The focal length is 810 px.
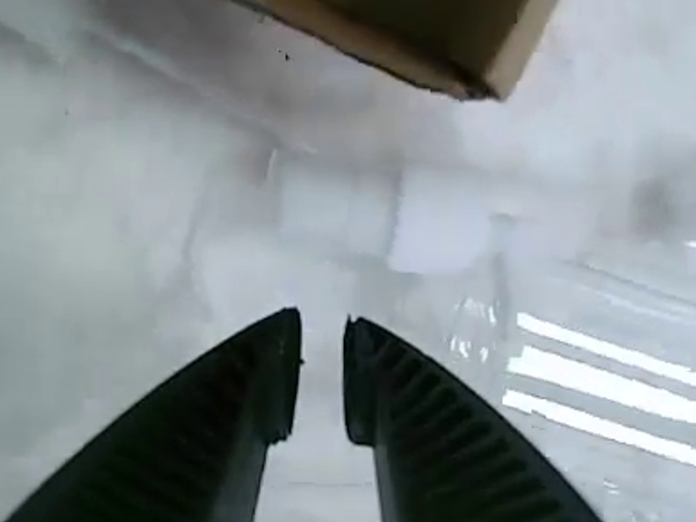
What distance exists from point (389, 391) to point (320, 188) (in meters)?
0.05

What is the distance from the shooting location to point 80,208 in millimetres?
180

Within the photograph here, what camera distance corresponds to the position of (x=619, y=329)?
18.7 cm

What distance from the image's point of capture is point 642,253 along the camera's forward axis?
0.18m

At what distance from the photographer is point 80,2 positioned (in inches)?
6.51

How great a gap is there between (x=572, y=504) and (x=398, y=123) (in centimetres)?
10.2

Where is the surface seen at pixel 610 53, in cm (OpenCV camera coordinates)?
(5.6, -4.4, 17.3)

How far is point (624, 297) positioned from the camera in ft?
0.61

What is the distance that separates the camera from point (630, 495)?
19.7cm

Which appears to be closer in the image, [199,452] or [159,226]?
[199,452]

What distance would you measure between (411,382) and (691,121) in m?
0.10

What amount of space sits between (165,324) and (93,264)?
0.02 meters

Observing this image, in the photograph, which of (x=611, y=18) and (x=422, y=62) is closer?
(x=422, y=62)

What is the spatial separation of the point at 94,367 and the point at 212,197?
4.8 centimetres

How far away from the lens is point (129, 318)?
0.19 metres

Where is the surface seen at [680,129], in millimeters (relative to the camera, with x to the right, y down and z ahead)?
(73, -29, 177)

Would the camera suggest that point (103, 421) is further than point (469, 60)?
Yes

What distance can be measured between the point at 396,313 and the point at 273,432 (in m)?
0.06

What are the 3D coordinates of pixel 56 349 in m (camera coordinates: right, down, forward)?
(-0.066, 0.020, 0.187)

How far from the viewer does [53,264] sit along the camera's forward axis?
0.600ft

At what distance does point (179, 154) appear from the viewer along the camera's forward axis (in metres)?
0.18
